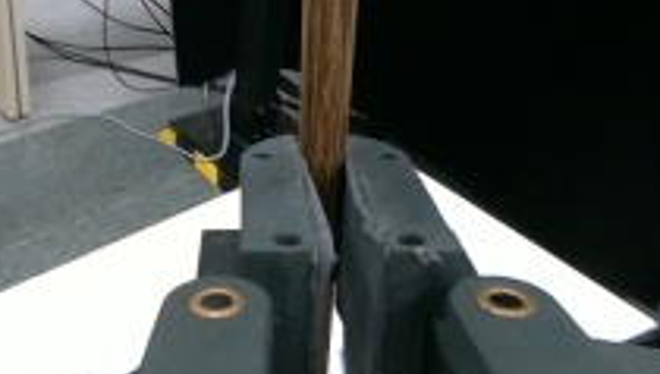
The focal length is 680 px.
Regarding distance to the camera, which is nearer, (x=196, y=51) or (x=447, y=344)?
(x=447, y=344)

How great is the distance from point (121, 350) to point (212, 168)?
4.106 feet

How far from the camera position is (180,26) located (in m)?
1.527

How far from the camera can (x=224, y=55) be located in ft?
5.268

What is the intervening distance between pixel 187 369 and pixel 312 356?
1.00 inches

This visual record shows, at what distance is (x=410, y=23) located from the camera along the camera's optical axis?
1.354 metres

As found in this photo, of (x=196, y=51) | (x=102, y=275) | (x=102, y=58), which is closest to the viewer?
(x=102, y=275)

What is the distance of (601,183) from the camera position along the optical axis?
1199 mm

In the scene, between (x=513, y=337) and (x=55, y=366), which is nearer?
(x=513, y=337)

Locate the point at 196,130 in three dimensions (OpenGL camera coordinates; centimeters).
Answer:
(-34.4, 14.5, -171.6)

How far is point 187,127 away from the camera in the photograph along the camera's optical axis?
67.79 inches

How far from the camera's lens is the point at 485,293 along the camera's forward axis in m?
0.075

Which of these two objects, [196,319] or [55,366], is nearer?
[196,319]

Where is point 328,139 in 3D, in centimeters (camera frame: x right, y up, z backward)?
(-0.1, 0.7, -10.7)

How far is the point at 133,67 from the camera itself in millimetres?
1959

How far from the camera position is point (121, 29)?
7.065 feet

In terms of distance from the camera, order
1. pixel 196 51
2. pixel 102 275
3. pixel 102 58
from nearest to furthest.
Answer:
pixel 102 275 < pixel 196 51 < pixel 102 58

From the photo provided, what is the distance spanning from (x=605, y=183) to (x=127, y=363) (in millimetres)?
1005

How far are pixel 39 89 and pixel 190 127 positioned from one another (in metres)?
0.460

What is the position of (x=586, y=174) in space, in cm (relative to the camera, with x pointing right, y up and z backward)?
(43.3, 2.4, -121.1)

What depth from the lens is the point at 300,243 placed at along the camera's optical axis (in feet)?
0.269

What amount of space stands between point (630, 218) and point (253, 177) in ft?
3.940
